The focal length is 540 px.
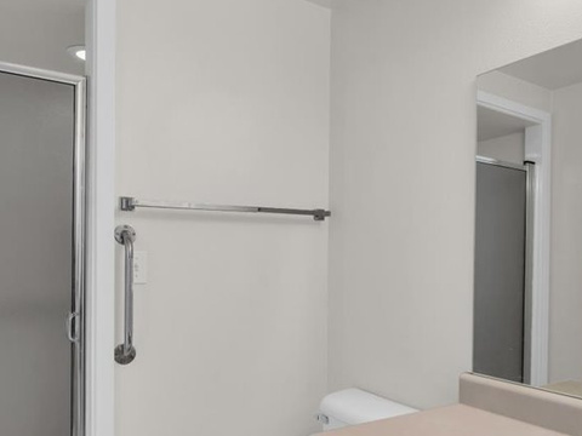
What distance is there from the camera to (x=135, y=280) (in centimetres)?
197

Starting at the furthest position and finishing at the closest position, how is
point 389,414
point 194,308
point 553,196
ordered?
point 194,308
point 389,414
point 553,196

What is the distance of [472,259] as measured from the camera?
1.62 meters

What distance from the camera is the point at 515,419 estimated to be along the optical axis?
1.35 m

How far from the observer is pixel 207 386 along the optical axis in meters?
2.08

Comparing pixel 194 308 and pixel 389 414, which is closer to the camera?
pixel 389 414

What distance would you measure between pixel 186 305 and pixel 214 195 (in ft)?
1.41

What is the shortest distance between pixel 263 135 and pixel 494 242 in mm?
1067

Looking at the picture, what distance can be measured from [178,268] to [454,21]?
4.20 feet

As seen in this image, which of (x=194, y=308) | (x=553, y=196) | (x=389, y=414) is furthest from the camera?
(x=194, y=308)

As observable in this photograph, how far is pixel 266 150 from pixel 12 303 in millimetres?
1036

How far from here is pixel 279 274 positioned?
225 cm

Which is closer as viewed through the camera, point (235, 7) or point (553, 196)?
point (553, 196)

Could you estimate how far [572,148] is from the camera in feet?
4.46

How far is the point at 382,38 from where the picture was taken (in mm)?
2088

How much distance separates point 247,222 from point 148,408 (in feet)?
2.55

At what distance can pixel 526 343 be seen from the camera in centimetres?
143

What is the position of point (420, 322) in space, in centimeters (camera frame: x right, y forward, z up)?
(45, 181, -37)

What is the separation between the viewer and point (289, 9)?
7.74 ft

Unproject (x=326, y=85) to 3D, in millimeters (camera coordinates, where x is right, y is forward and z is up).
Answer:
(170, 2413, 568)

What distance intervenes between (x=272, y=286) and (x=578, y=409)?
1.30m

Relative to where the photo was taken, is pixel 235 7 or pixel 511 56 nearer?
pixel 511 56

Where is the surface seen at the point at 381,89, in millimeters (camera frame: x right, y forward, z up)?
(352, 2069, 482)
